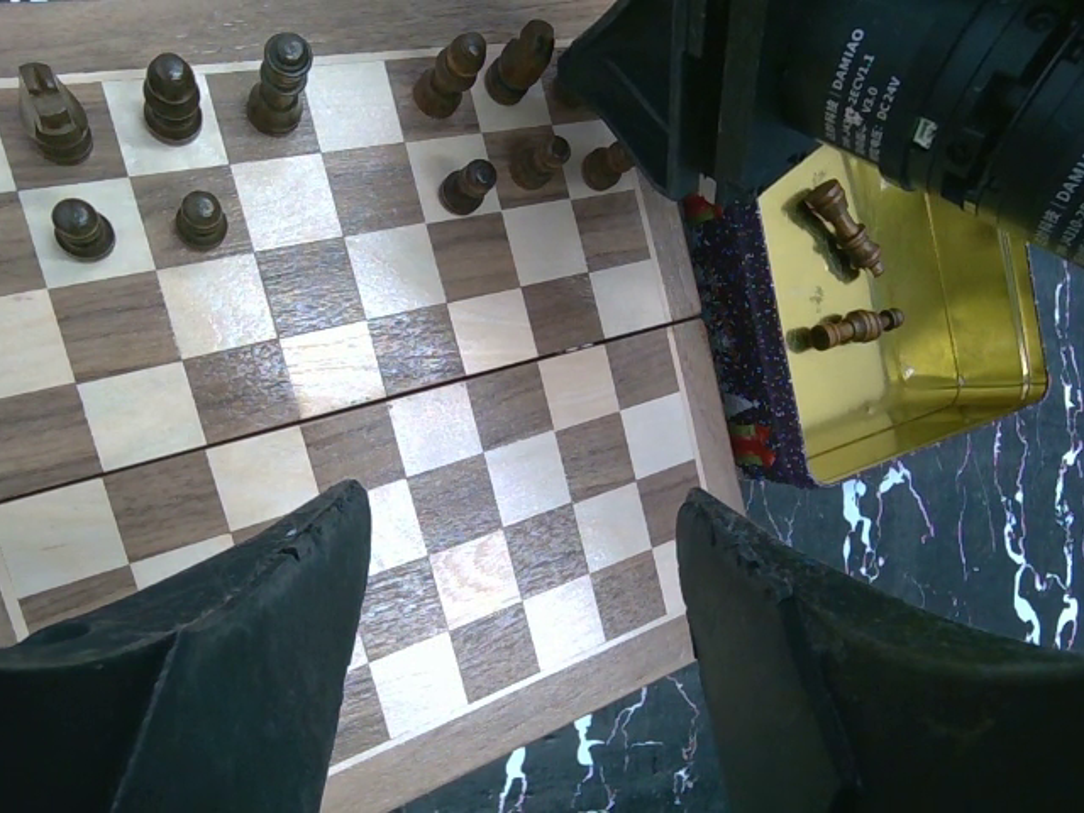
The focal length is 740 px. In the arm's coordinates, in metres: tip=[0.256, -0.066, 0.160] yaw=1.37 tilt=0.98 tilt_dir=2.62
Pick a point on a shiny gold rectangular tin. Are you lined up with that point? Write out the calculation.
Shiny gold rectangular tin: at (962, 392)
Spot straight below the gripper: (378, 471)
Error right in the image ≈ 0.326 m
Error up in the image ≈ 0.038 m
Image right, in the arm's axes = (cos(yaw), sin(yaw)) = (cos(1.37), sin(1.37)) = (0.199, 0.980)
Image up, in the arm's axes = (-sin(yaw), cos(yaw)) = (-0.980, 0.199)
Move = error right · image right + error up · image up = 0.326 · (0.199, 0.980) + 0.038 · (-0.980, 0.199) = (0.028, 0.327) m
New position = tip + move = (0.256, -0.066) + (0.028, 0.327) = (0.284, 0.261) m
Length of the move = √(0.028² + 0.327²) = 0.328 m
Lined up (within 0.02 m)? 0.328 ≥ 0.02, so no
